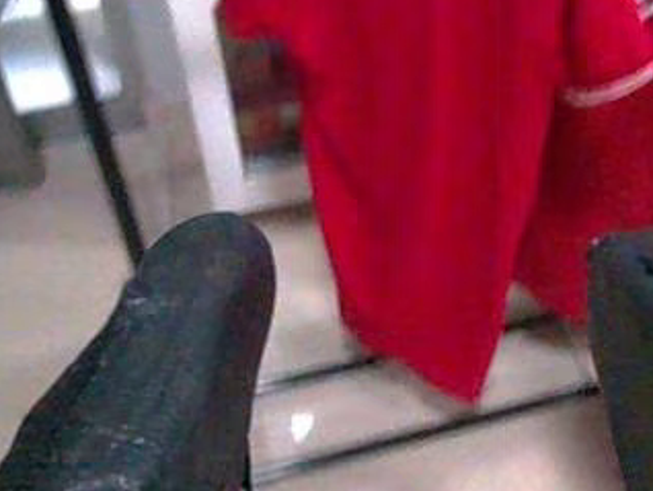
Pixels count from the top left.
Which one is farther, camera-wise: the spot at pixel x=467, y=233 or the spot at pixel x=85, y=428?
spot at pixel x=467, y=233
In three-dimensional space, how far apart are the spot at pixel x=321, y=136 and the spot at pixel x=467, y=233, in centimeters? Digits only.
18.8
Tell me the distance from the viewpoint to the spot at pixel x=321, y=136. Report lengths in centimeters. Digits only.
89.3
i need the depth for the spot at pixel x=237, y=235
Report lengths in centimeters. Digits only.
9.1
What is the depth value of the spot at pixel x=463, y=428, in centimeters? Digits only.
103.5
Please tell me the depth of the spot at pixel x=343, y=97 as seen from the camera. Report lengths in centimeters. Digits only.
84.1
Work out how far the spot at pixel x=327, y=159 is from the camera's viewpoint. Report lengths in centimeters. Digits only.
91.0
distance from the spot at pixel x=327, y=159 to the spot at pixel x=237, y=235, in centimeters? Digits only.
82.5
